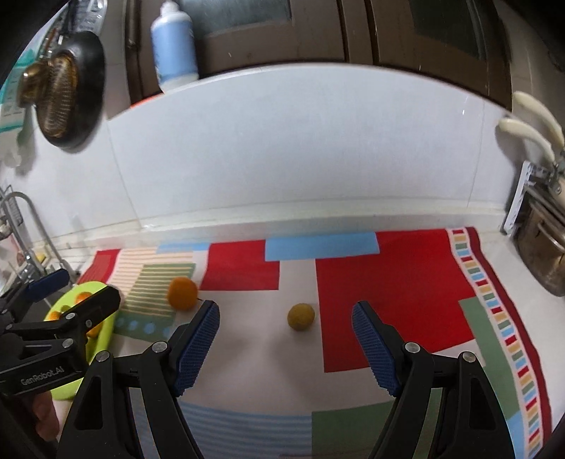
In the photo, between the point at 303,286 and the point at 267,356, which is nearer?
the point at 267,356

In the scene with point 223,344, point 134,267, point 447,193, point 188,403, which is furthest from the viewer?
point 134,267

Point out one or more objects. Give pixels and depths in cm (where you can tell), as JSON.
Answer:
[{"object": "lime green plate", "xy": [106, 328]}, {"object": "blue bottle", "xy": [175, 46]}, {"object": "patterned cloth", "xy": [388, 282], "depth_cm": 23.8}, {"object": "small yellow-green fruit", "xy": [301, 317], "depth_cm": 20.1}, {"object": "dark pan", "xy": [71, 95]}]

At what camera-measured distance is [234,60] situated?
23.1cm

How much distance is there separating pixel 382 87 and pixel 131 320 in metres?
0.439

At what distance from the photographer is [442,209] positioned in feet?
0.936

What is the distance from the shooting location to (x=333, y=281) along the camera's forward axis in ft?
0.833

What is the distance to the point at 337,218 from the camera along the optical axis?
0.296 m

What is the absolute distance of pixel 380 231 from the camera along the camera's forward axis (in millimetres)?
296

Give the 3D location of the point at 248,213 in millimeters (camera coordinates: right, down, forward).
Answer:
(-54, -42, 310)

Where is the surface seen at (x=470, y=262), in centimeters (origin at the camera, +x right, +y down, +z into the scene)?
(28.0, 3.0, 24.0)

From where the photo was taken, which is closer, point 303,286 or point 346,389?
point 346,389

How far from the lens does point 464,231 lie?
0.266m

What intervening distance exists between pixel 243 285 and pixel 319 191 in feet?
0.532

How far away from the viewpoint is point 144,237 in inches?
12.91

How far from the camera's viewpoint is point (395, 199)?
29.2 centimetres

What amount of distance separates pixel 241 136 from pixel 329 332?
0.249m

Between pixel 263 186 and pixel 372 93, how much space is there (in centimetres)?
19.2
